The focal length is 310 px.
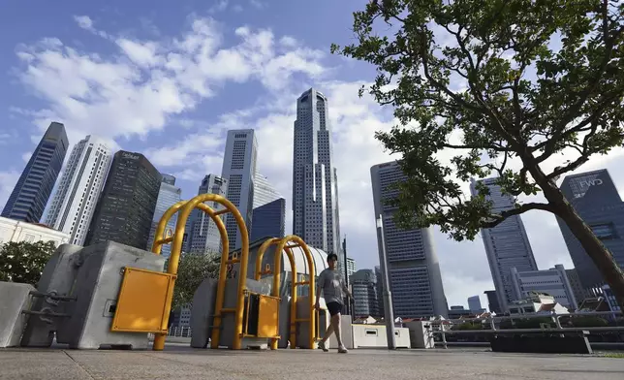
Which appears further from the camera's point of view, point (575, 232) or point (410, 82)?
point (410, 82)

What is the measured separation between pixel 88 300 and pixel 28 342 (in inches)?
36.9

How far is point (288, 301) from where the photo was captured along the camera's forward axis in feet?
30.9

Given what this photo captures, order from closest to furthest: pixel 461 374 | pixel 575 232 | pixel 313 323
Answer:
pixel 461 374 < pixel 575 232 < pixel 313 323

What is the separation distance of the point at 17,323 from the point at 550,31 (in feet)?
38.3

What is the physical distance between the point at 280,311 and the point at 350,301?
2.59 meters

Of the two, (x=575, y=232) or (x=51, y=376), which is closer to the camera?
(x=51, y=376)

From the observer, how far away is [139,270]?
16.8 feet

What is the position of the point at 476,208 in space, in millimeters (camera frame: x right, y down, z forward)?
(4508, 519, 8406)

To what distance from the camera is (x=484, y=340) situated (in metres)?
13.5

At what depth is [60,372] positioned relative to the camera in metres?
1.76

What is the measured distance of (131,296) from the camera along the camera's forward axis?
4.95 metres

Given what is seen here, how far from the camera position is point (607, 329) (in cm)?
737

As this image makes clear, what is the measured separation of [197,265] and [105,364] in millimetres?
30525

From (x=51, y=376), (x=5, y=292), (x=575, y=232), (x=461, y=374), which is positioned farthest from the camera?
(x=575, y=232)

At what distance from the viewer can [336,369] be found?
8.84ft

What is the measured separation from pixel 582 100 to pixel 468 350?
7.77m

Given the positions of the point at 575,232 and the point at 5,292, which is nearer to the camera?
the point at 5,292

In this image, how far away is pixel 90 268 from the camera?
487 cm

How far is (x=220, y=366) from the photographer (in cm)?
256

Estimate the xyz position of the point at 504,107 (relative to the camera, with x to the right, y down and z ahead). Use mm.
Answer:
(5633, -2426, 8969)

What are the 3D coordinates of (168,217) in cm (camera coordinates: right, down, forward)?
(-286, 55, 609)

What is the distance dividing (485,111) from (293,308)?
24.8 ft
